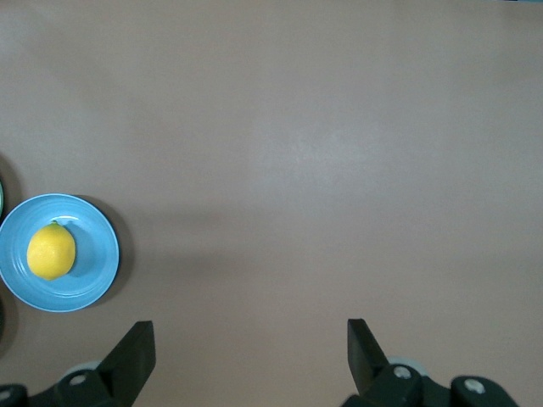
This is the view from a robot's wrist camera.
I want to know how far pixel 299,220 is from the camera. 56.1 centimetres.
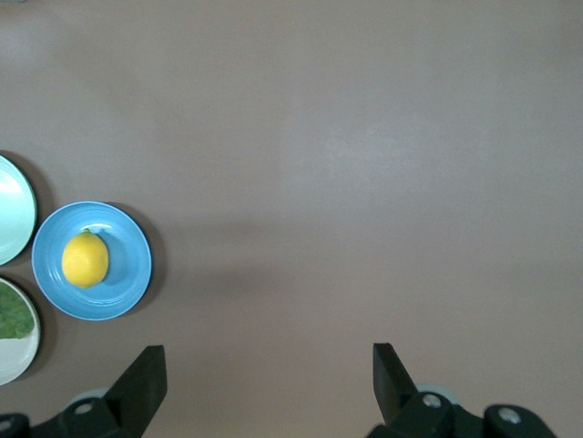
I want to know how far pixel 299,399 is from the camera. 60.4 centimetres.
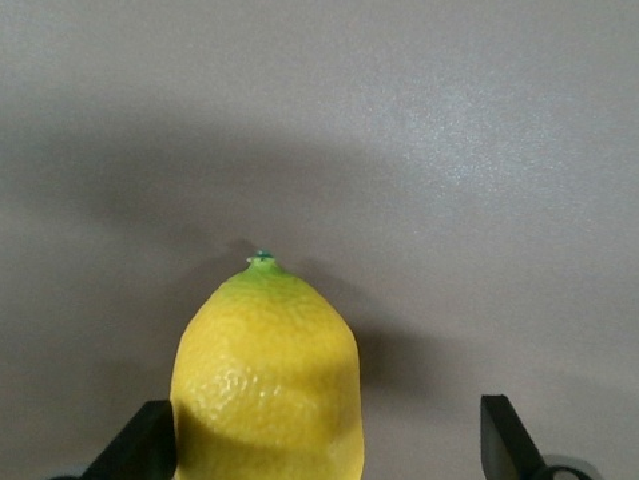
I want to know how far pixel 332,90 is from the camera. 17.4 centimetres.
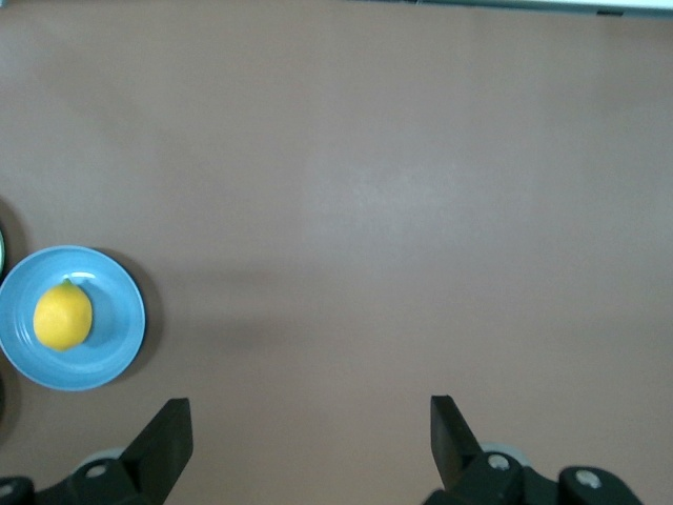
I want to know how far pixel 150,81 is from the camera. 55.1 centimetres.
